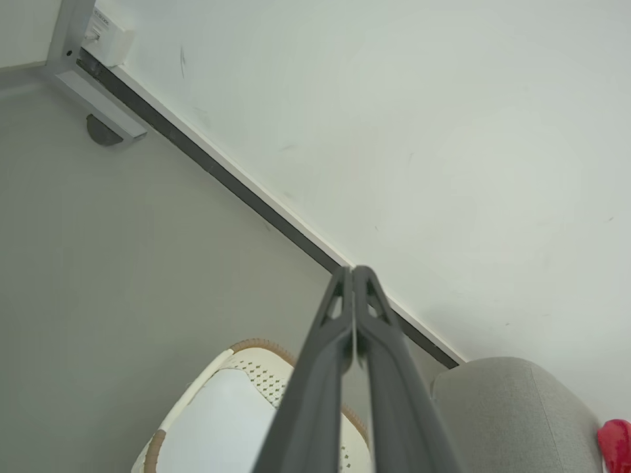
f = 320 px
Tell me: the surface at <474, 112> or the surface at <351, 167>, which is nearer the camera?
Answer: the surface at <474, 112>
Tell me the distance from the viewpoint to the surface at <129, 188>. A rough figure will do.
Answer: 0.65 m
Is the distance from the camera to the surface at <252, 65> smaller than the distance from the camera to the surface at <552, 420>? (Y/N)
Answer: N
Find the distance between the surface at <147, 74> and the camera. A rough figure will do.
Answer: 0.72 m
